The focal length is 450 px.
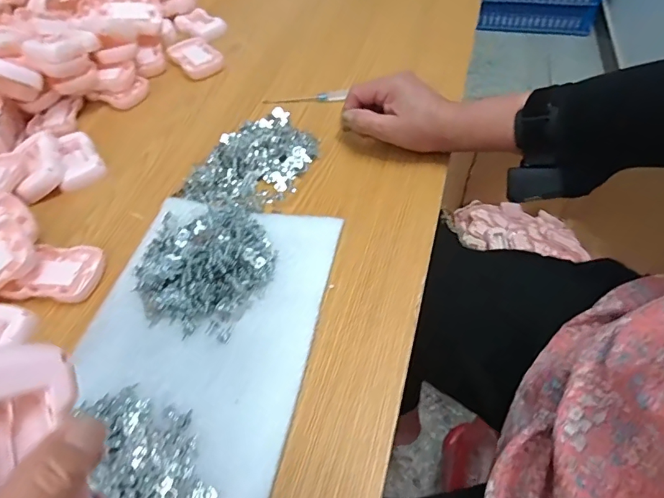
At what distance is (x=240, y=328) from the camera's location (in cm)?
36.3

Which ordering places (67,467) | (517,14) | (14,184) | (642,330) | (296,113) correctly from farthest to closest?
(517,14)
(296,113)
(14,184)
(642,330)
(67,467)

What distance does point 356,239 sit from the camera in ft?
1.40

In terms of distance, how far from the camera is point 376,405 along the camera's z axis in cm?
32.8

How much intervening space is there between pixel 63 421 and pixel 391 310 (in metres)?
0.25

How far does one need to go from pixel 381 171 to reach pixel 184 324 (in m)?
0.26

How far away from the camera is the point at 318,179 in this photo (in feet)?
1.58

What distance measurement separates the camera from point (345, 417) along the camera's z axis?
1.058ft

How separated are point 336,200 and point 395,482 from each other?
30.56 inches

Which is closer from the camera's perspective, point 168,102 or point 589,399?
point 589,399

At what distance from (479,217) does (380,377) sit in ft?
3.31

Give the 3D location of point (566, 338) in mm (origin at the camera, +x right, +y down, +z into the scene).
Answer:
(211, 80, 402)

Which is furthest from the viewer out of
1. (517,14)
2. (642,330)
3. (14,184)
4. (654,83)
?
(517,14)

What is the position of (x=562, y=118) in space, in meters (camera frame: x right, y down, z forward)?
(0.198, -0.112, 0.384)

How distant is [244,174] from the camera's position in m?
0.48

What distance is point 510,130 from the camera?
0.42 m

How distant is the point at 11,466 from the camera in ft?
0.56

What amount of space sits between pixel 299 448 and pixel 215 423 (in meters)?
0.06

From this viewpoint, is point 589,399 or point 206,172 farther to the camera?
point 206,172

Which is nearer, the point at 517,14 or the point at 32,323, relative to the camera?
the point at 32,323

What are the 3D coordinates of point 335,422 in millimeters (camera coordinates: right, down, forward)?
(3, 125, 321)

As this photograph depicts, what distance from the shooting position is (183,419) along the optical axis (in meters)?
0.32

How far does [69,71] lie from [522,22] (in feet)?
7.10
